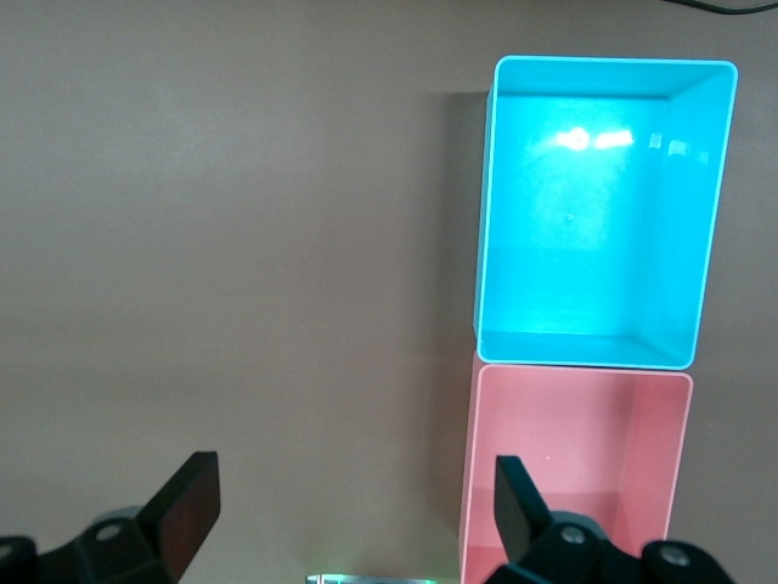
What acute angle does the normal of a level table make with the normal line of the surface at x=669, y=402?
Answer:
85°
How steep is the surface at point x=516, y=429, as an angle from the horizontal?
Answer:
0°
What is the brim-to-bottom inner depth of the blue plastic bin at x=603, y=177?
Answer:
9.5 centimetres
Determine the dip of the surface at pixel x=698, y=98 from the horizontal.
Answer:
85°
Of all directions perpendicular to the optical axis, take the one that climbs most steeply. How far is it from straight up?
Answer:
80°
